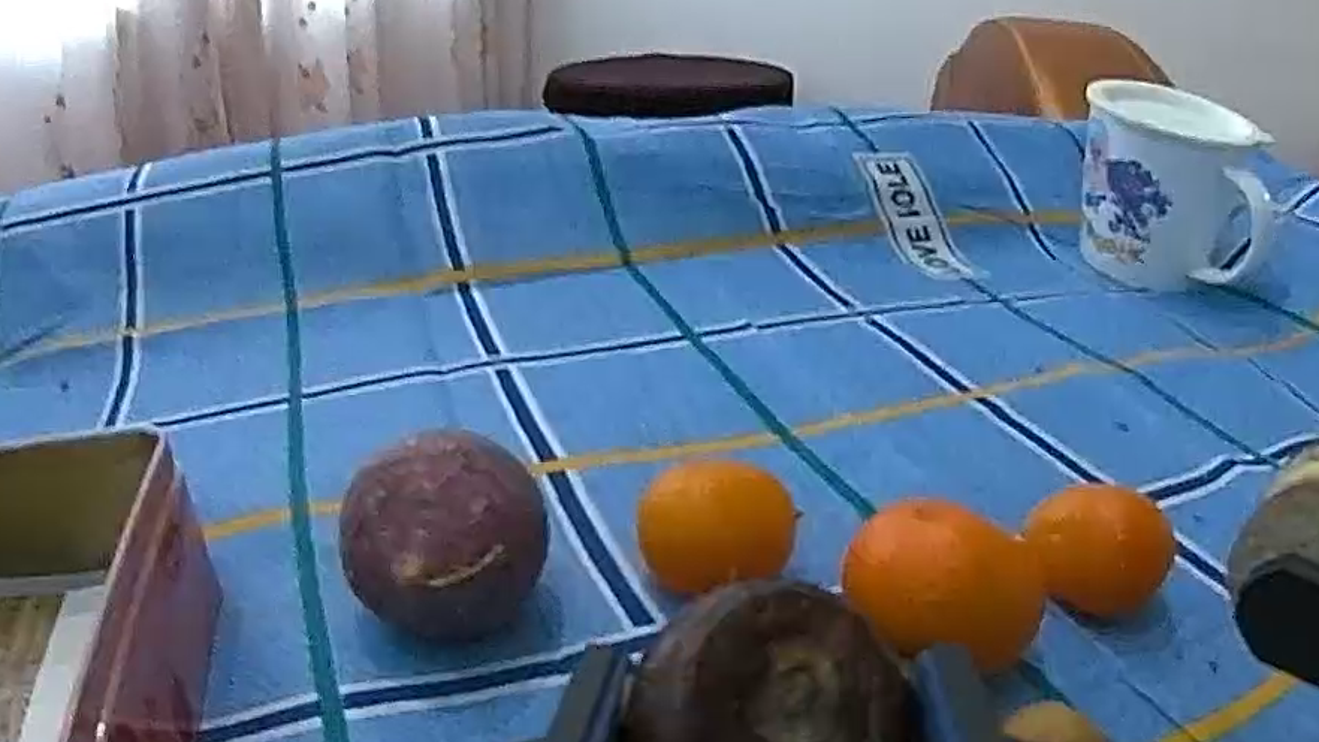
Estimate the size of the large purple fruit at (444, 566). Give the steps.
True span ≈ 4.7 cm
Endpoints: (444, 431), (444, 641)
Span in the image = 641 − 431 = 210 px
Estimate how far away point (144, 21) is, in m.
1.027
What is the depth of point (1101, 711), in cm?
20.0
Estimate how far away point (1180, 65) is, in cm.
230.6
